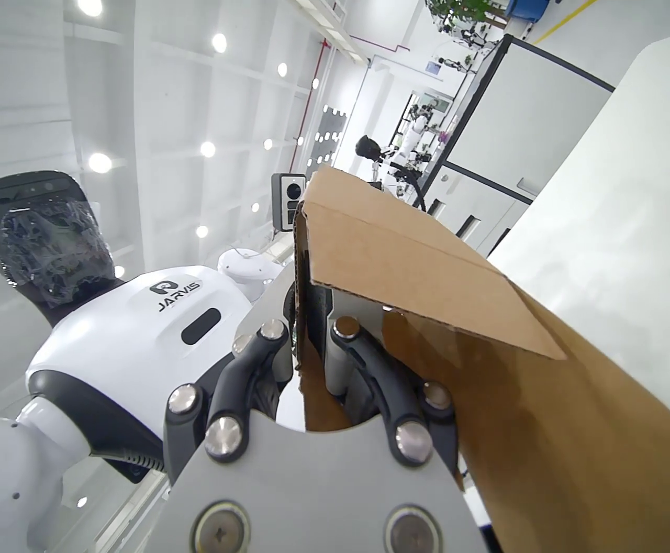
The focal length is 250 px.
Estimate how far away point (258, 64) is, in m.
4.41
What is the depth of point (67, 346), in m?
0.29
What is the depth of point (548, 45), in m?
2.19
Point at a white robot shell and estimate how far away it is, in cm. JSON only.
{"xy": [124, 342], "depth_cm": 28.9}
